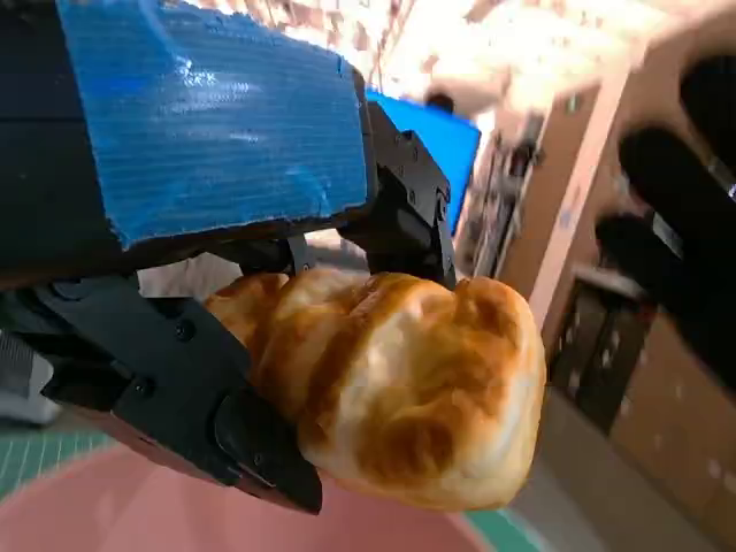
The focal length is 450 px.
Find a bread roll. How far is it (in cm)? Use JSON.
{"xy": [403, 385], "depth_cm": 9.0}
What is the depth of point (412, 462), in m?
0.082
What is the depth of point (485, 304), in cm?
9.8
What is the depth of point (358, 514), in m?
0.261
